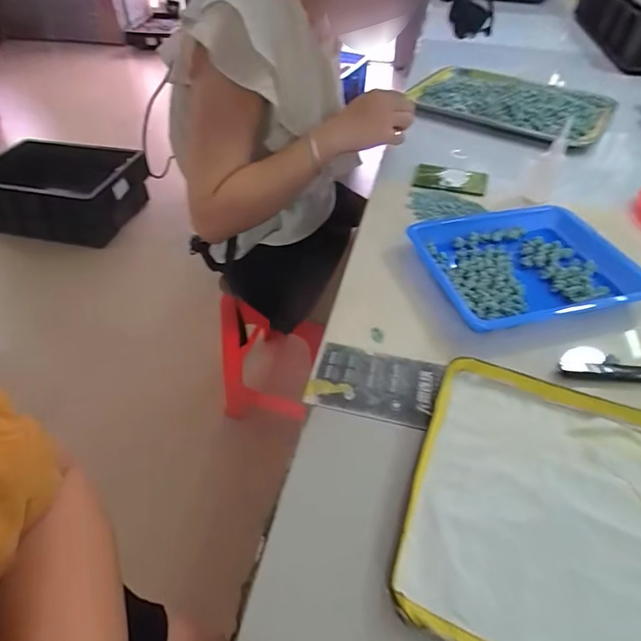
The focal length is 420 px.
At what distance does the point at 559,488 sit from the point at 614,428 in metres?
0.075

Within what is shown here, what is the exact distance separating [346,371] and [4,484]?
246 millimetres

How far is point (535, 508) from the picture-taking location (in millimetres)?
278

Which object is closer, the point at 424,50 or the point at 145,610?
the point at 145,610

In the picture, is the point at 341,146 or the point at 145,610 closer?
the point at 145,610

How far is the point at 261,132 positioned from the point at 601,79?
3.038ft

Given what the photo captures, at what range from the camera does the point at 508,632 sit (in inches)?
9.27

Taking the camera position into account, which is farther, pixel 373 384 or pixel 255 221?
pixel 255 221

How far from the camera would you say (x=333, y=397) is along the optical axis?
34.7 centimetres

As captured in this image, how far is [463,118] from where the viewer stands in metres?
0.741

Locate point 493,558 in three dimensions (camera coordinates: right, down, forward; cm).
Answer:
(10.8, 14.9, 26.2)

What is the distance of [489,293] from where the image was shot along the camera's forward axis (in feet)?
1.386

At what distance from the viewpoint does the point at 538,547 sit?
0.865ft

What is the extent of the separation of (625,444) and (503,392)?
91mm

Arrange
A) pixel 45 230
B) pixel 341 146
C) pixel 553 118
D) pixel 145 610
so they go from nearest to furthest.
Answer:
pixel 145 610, pixel 341 146, pixel 553 118, pixel 45 230

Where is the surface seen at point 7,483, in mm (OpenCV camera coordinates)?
(-150, 78, 200)

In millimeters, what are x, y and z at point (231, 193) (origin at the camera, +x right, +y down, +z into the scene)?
(-124, -176, 579)

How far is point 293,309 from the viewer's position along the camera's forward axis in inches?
33.10

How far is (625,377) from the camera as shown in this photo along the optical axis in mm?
369

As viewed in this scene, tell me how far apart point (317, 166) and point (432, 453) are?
1.404 ft

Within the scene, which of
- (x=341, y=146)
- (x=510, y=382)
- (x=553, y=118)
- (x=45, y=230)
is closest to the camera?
(x=510, y=382)

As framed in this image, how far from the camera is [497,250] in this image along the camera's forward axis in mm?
476

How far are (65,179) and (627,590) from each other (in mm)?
2042
